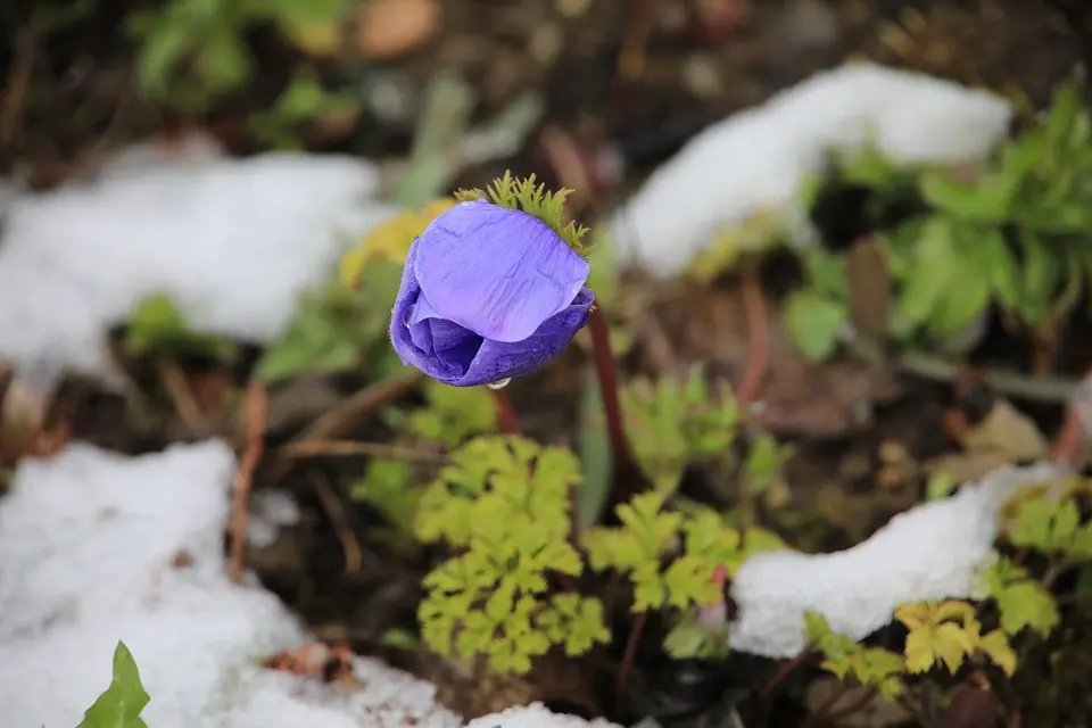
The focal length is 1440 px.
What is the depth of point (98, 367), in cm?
41.0
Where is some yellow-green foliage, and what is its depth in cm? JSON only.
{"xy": [505, 555], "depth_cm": 31.1}
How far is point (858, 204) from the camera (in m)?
0.430
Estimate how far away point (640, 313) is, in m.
0.417
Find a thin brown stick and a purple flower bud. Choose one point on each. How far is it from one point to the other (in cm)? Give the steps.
Thin brown stick: pixel (246, 472), depth ≈ 37.0 cm
Purple flower bud: pixel (488, 297), depth ≈ 27.7 cm
Offset in the image plane ≈ 7.8 cm
Depth offset = 37.0 − 27.7 = 9.3 cm
Straight-line distance = √(offset in the image plane² + depth offset²) = √(7.8² + 9.3²) = 12.1 cm
